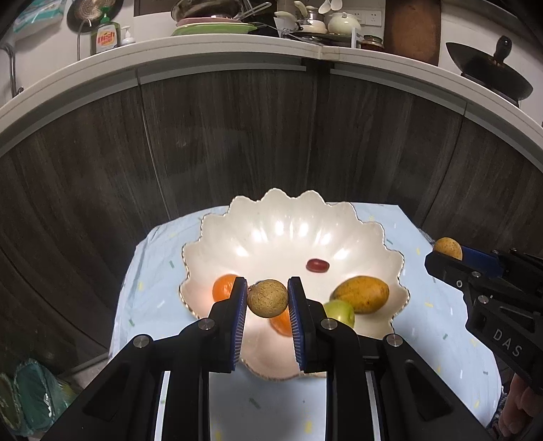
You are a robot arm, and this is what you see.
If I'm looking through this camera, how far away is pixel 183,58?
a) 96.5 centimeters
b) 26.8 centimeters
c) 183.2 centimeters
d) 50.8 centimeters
b
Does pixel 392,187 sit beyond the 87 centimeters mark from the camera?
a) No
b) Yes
a
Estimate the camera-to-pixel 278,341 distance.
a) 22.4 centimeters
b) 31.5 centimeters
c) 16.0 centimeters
a
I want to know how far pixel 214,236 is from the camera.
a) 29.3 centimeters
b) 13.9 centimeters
a
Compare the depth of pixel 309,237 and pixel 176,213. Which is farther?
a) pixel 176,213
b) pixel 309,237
a
